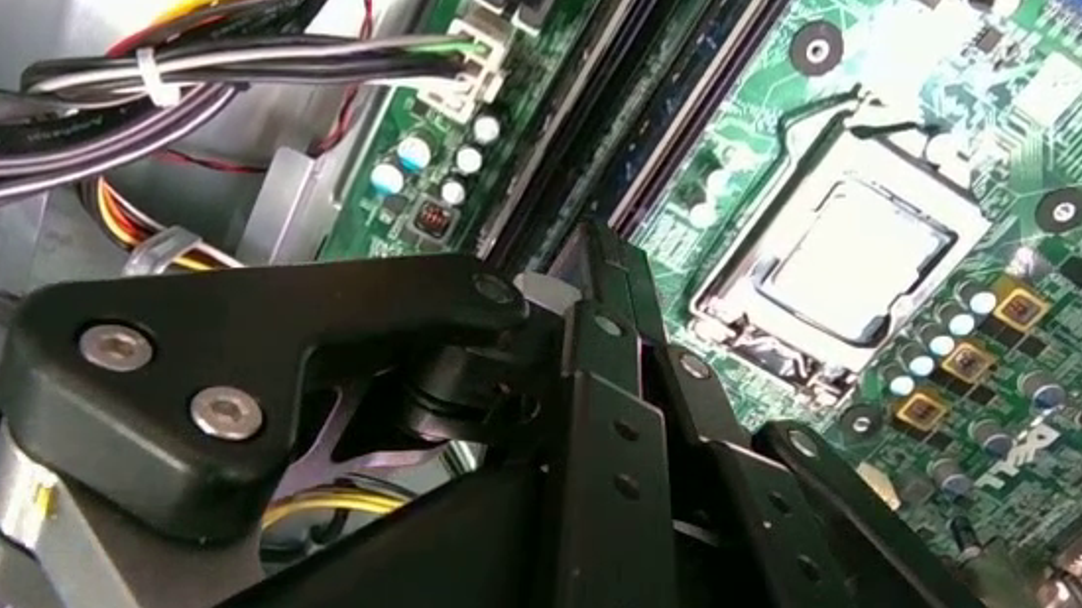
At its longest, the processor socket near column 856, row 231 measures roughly 7 centimetres.
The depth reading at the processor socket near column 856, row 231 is 19 centimetres.
